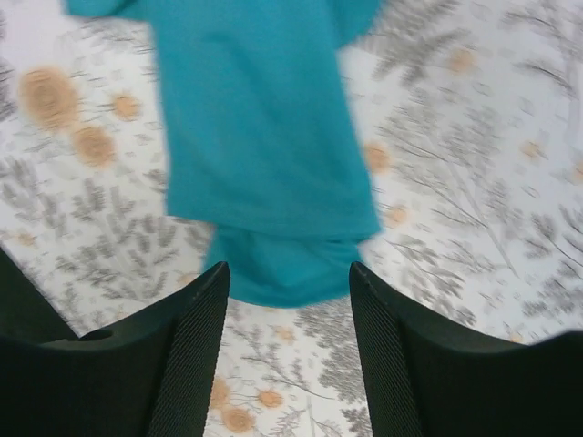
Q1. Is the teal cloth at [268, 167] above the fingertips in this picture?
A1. yes

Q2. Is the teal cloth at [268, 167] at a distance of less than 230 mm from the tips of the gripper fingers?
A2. yes

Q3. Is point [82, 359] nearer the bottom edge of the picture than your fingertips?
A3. yes

